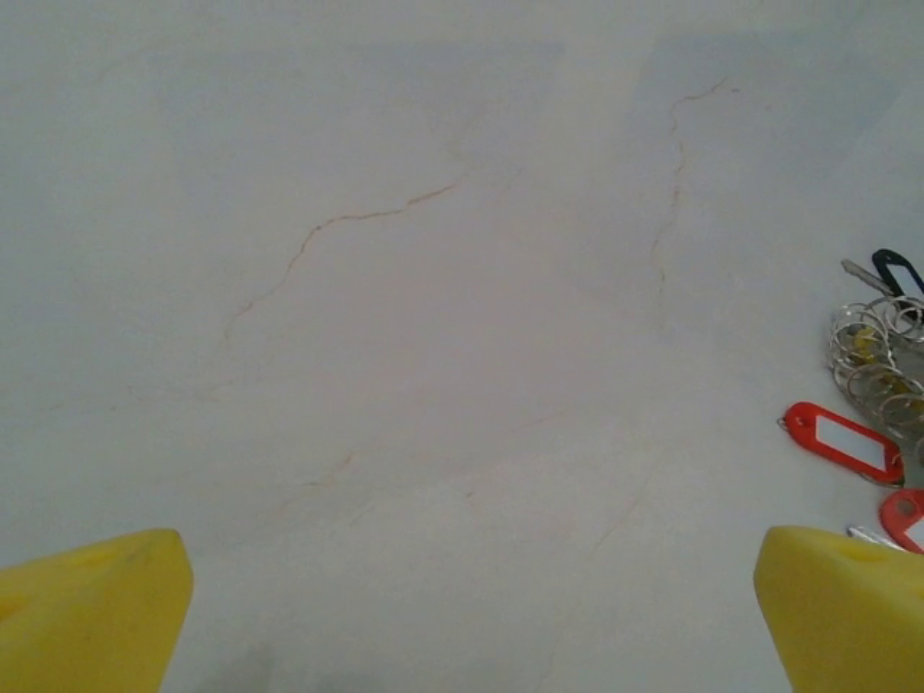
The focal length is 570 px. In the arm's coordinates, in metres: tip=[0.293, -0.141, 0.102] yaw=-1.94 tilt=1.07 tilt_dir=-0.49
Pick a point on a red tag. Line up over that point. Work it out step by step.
Red tag: at (823, 432)
Going straight down, the gripper lands at: (410, 636)
Error right in the picture ≈ 0.164 m
Error up in the picture ≈ 0.077 m
Picture right, in the arm's axes = (cos(yaw), sin(yaw)) = (cos(-1.94), sin(-1.94)) = (-0.361, -0.933)
Picture up, in the arm's axes = (-sin(yaw), cos(yaw)) = (0.933, -0.361)
Move = error right * picture right + error up * picture up = 0.164 * (-0.361, -0.933) + 0.077 * (0.933, -0.361) = (0.013, -0.181) m
New position = tip + move = (0.293, -0.141) + (0.013, -0.181) = (0.306, -0.322) m
Length of the move = sqrt(0.013^2 + (-0.181)^2) = 0.181 m
Lined up before moving (within 0.02 m)? 0.181 >= 0.02, so no
